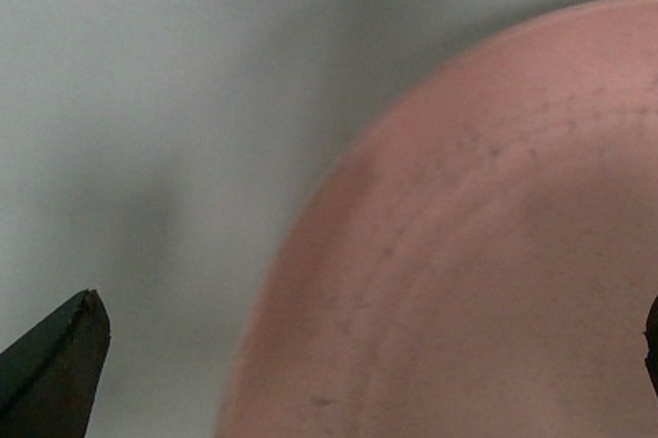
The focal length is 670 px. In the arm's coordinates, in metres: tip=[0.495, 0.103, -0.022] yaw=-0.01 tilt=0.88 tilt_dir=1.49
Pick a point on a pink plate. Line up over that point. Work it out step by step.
Pink plate: pixel (442, 388)
Going straight down, the gripper lands at: (326, 324)
Gap right in the image ≈ 0.028 m
Gap up in the image ≈ -0.012 m
Image right, in the arm's axes = (cos(yaw), sin(yaw)) = (cos(-0.01), sin(-0.01)) = (1.000, -0.010)
Image up, in the arm's axes = (-sin(yaw), cos(yaw)) = (0.010, 1.000)
Move = gap right * image right + gap up * image up = 0.028 * (1.000, -0.010) + (-0.012) * (0.010, 1.000) = (0.028, -0.012) m
Target = tip + move = (0.495, 0.103) + (0.028, -0.012) = (0.523, 0.091) m
Length of the move = sqrt(0.028^2 + (-0.012)^2) = 0.030 m
Lined up before the move (within 0.02 m)? 0.030 >= 0.02, so no
